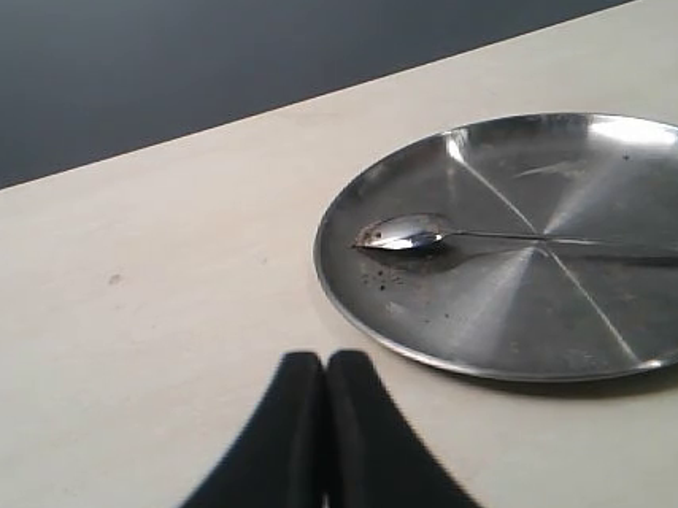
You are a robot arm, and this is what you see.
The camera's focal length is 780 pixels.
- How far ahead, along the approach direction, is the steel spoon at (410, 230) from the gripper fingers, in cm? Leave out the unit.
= 34.3
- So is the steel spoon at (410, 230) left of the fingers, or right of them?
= right
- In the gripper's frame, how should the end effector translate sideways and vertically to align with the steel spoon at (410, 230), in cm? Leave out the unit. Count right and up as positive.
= 5.7, -11.3
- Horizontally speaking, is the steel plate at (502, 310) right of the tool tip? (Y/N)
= Y
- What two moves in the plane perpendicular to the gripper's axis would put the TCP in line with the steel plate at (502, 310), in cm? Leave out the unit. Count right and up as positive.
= 9.8, -12.7
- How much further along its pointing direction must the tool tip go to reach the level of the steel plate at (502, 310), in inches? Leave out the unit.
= 10.6
